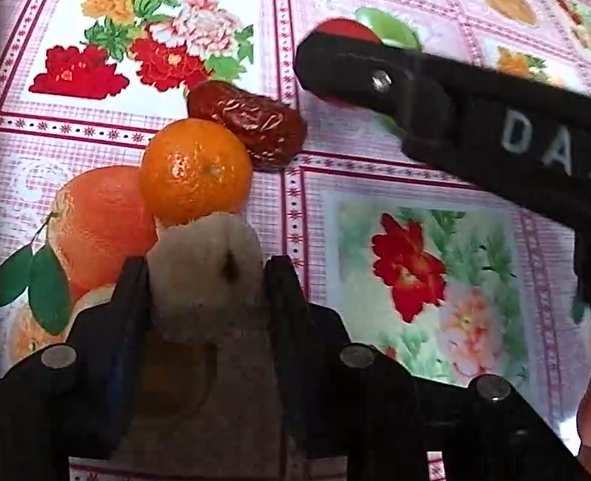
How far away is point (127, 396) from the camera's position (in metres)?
0.081

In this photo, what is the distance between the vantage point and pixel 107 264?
14.2 centimetres

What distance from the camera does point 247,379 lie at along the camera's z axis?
0.143 meters

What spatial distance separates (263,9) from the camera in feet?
0.685

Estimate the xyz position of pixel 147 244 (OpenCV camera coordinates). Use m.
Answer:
(-0.049, 0.002, 0.149)

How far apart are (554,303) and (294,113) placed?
0.503 feet

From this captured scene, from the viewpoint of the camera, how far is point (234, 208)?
14.4cm

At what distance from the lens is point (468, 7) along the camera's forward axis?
27.2 centimetres

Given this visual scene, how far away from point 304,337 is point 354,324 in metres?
0.071

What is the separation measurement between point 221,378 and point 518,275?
0.139 m

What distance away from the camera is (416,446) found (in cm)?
6.6

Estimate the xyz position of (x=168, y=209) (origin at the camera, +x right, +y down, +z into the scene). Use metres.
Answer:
(-0.039, -0.009, 0.138)

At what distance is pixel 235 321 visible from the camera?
10.9cm

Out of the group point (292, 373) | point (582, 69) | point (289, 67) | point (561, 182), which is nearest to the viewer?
point (561, 182)

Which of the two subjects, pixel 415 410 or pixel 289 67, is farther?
pixel 289 67

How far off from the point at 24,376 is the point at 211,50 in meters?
0.163

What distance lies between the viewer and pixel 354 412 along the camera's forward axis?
0.079 m

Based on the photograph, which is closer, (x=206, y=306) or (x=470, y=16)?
(x=206, y=306)

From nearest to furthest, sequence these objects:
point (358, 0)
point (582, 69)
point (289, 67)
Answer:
1. point (289, 67)
2. point (358, 0)
3. point (582, 69)

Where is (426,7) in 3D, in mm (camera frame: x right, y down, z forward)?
(87, -138, 253)

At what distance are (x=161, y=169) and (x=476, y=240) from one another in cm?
13.7

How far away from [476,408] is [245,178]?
0.098 metres

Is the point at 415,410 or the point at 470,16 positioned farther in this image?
the point at 470,16
